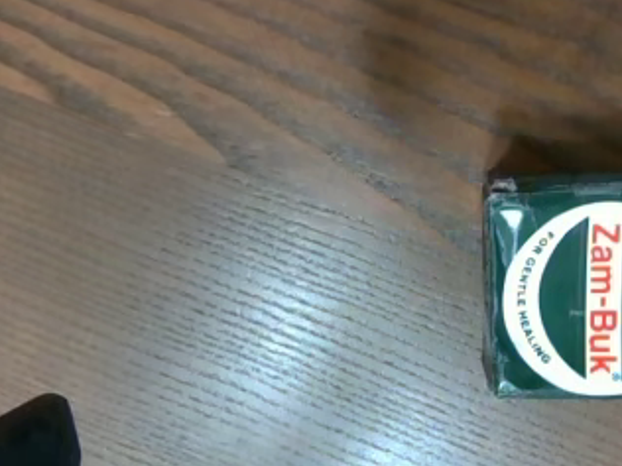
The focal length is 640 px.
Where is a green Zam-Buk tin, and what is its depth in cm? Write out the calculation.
Pixel: (599, 242)
Edge pixels: (605, 175), (605, 396)
Size in the image = 396 − 175 = 221 px
Real size ≈ 6.2 cm
Distance from the camera = focal length × real size / size in the image = 640 × 6.2 / 221 = 18.0 cm
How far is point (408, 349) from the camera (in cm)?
21.1
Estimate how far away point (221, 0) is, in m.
0.196
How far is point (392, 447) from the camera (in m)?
0.219
